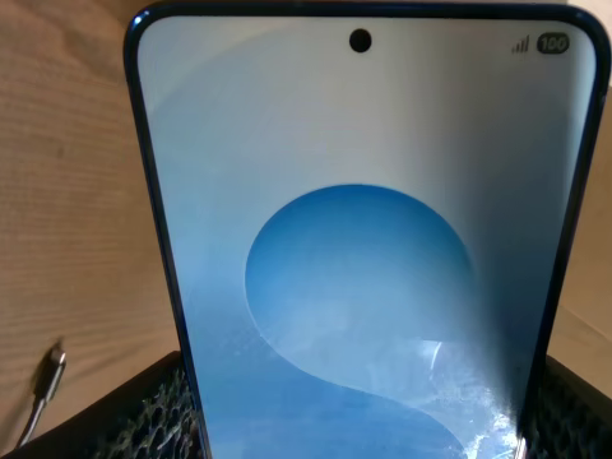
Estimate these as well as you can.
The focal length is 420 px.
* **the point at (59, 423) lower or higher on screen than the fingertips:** lower
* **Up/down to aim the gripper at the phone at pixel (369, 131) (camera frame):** up
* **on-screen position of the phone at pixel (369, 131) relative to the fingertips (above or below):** above
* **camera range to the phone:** 7.1 centimeters
